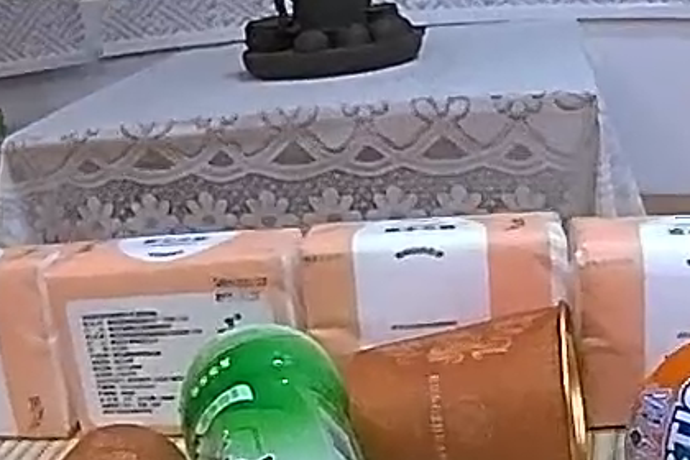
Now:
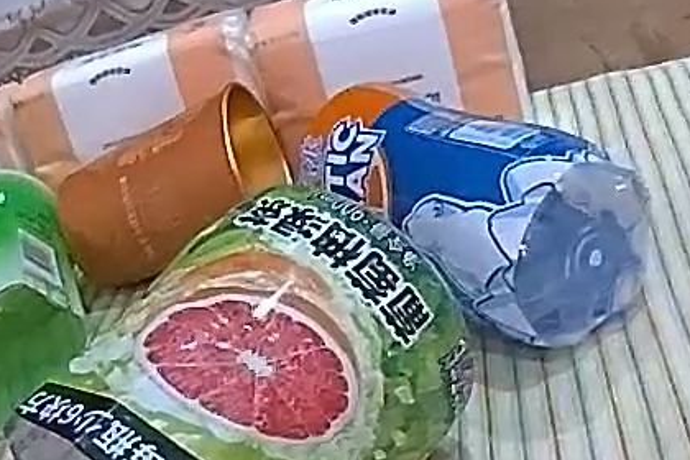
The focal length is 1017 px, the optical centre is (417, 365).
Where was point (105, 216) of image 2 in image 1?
[402, 409]
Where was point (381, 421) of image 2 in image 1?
out of view
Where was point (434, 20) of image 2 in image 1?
out of view
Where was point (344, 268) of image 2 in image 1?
out of view
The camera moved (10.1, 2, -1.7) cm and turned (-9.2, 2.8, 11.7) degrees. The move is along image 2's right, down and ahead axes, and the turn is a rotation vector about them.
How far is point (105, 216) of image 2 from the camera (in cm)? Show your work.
Match in image 1: (402, 409)
Lens distortion: too large to triangulate
Estimated depth ≈ 39.8 cm
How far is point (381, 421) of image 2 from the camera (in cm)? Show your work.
Match in image 1: out of view, so can't triangulate
Estimated depth ≈ 24.3 cm
